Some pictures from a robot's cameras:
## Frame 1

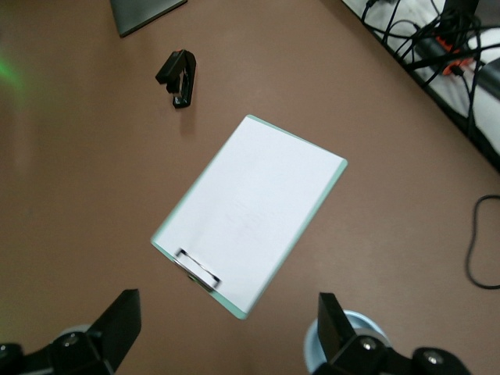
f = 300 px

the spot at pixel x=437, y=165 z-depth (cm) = 46.5
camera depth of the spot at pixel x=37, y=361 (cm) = 10.1
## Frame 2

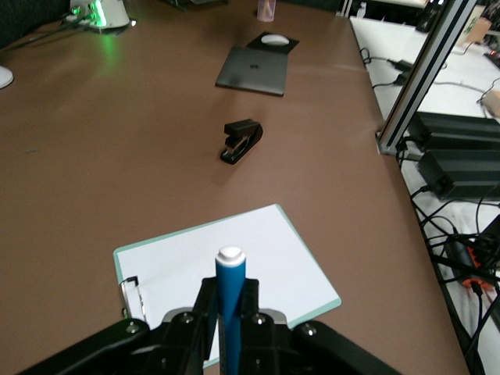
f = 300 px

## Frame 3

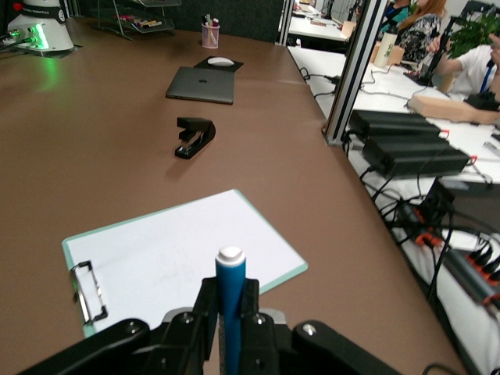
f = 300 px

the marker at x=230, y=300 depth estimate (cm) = 14.8
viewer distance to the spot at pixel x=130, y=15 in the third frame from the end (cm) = 83.2
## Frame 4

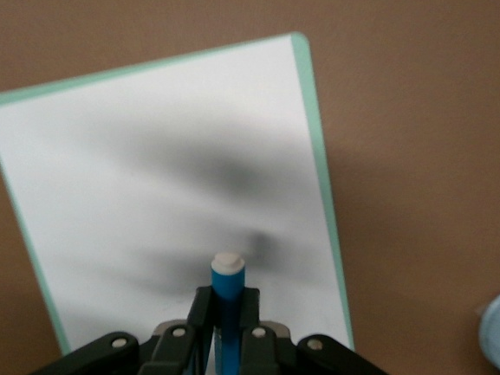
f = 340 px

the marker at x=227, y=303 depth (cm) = 14.9
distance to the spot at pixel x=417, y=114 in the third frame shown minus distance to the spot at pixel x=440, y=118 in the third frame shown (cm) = -18.2
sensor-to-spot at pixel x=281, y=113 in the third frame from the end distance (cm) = 84.3
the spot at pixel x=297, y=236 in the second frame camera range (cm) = 55.1
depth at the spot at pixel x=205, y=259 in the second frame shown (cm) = 49.7
